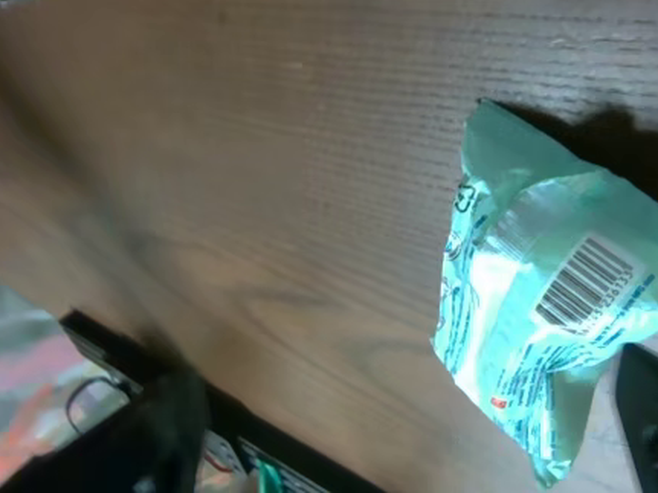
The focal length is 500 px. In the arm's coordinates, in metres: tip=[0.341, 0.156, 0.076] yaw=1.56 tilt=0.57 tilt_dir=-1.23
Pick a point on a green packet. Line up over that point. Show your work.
Green packet: pixel (577, 269)
Where the gripper would land: (497, 253)
Offset right in the image ≈ 0.020 m
Offset up in the image ≈ 0.003 m
Image right, in the arm's axes = (cos(yaw), sin(yaw)) = (cos(1.56), sin(1.56)) = (0.011, 1.000)
Image up, in the arm's axes = (-sin(yaw), cos(yaw)) = (-1.000, 0.011)
Move = offset right · image right + offset up · image up = 0.020 · (0.011, 1.000) + 0.003 · (-1.000, 0.011) = (-0.003, 0.020) m
New position = tip + move = (0.341, 0.156) + (-0.003, 0.020) = (0.338, 0.176) m
Distance to move = √((-0.003)² + 0.020²) = 0.02022 m
Lined up to begin with (within 0.02 m)? 0.02022 ≥ 0.02, so no
